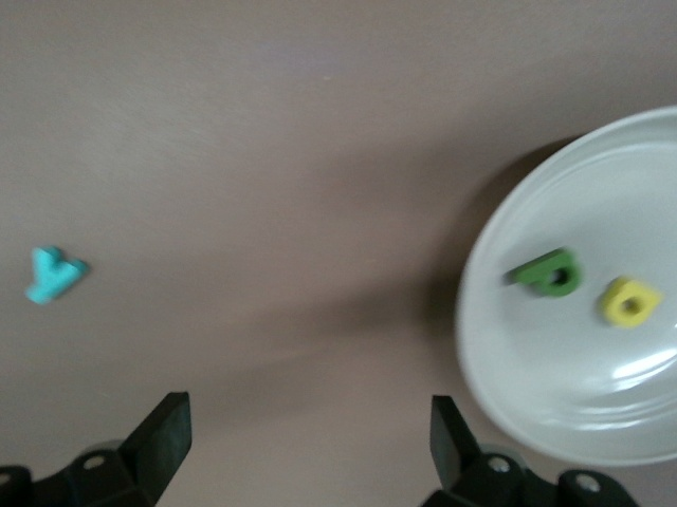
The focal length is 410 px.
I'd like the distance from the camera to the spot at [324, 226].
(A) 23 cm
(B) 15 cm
A
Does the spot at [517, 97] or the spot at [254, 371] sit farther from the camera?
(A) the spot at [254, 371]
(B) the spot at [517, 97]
A
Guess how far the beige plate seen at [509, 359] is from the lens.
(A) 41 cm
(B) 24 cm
B
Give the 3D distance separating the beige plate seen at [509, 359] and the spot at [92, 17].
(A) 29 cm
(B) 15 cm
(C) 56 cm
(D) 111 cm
A
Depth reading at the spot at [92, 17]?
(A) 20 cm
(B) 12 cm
A
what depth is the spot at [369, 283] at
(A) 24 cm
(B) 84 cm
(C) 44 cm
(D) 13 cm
A
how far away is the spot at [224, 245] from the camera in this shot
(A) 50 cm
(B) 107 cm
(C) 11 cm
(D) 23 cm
D
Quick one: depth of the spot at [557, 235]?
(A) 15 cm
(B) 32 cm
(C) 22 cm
C
